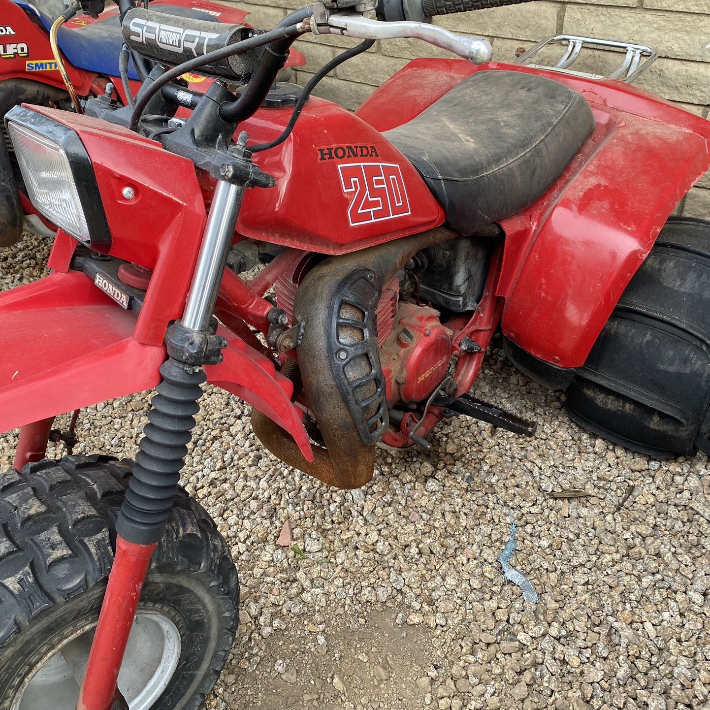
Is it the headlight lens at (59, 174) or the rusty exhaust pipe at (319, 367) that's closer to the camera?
headlight lens
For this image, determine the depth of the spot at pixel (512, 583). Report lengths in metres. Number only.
1.9
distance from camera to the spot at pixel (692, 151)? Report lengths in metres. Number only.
2.0
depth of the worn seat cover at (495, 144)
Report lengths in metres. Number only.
1.8
